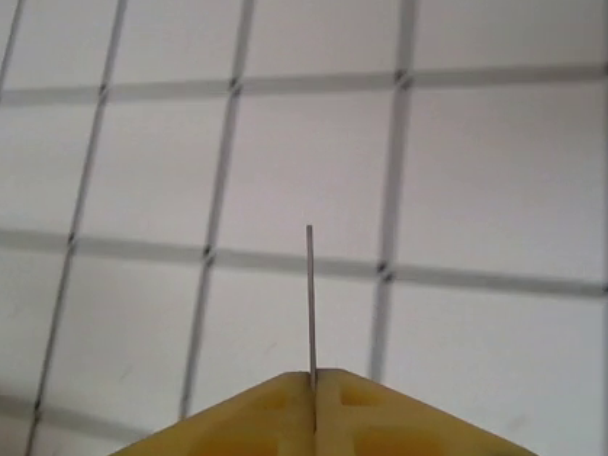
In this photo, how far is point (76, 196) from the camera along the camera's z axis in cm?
36.2

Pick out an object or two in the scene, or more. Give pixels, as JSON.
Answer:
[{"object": "thin dark rectangular credit card", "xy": [309, 299]}]

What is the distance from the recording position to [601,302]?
9.56 inches

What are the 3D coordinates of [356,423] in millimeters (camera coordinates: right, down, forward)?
(7, 24, 73)

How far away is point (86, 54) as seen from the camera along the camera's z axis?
383mm

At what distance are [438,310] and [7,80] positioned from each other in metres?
0.343

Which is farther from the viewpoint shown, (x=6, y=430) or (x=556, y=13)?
(x=6, y=430)

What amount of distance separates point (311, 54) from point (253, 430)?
274 millimetres

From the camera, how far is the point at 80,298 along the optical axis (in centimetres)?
34.5

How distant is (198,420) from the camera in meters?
0.075

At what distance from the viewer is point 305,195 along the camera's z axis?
30.3cm

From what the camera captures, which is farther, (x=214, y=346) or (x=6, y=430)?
(x=6, y=430)

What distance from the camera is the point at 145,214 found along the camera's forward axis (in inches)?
13.33

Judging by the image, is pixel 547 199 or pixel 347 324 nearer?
pixel 547 199

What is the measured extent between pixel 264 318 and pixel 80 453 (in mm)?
133

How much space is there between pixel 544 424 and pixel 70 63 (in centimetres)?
35.7

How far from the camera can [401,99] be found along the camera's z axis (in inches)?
11.53

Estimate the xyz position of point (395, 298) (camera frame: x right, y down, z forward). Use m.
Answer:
(0.043, 0.033, 0.275)
